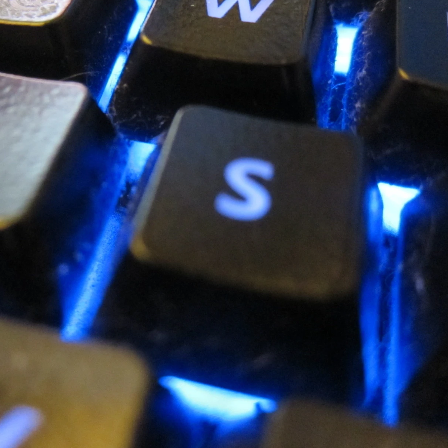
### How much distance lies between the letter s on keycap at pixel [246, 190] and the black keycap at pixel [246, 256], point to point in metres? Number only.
0.005

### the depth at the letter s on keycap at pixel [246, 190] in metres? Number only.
0.053

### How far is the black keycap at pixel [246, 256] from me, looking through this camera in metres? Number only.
0.050

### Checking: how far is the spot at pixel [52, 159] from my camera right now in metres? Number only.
0.054

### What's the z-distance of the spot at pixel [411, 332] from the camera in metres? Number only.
0.052

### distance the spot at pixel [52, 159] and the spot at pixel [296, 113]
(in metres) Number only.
0.019

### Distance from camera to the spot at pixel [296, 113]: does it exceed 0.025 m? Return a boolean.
true

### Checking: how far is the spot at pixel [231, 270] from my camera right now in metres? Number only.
0.049

